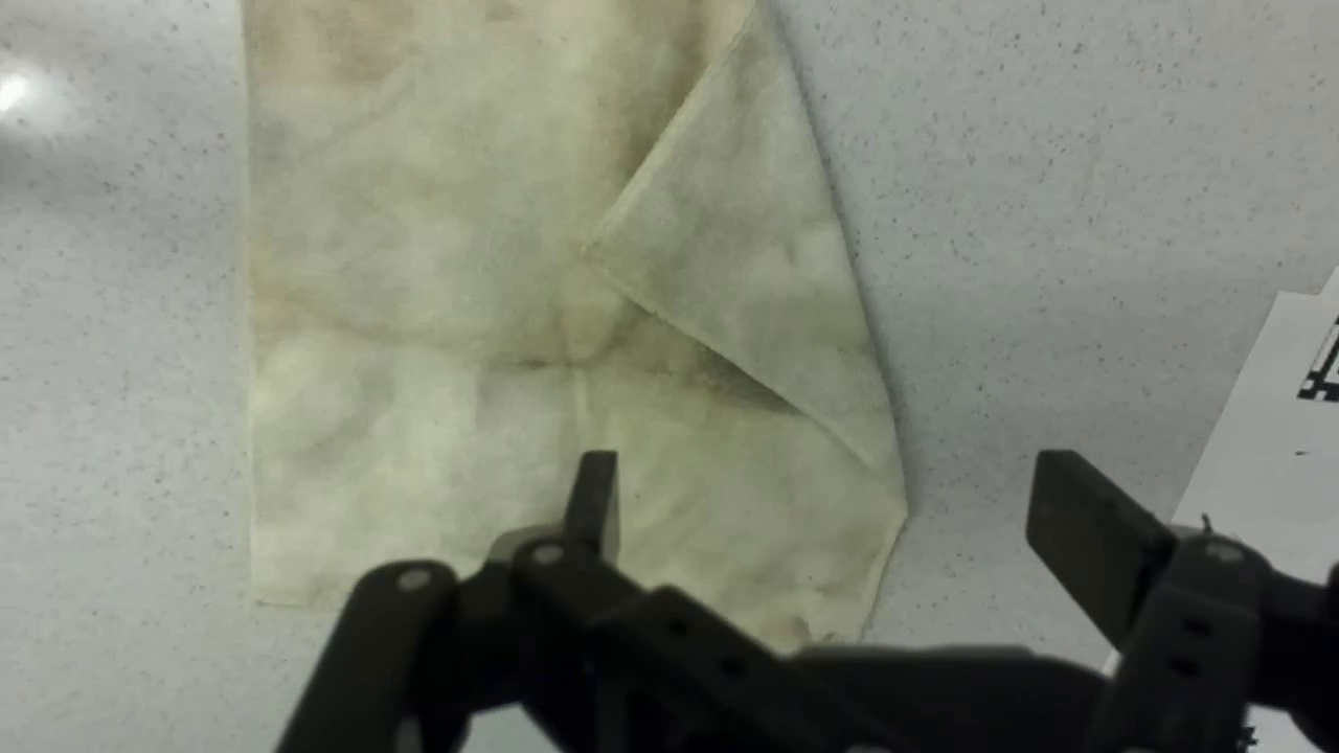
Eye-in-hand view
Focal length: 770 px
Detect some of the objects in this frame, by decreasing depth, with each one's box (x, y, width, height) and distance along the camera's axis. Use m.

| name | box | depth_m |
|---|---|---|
| white paper sheet | [1173, 271, 166, 482] | 0.365 |
| beige cloth | [246, 0, 660, 648] | 0.289 |

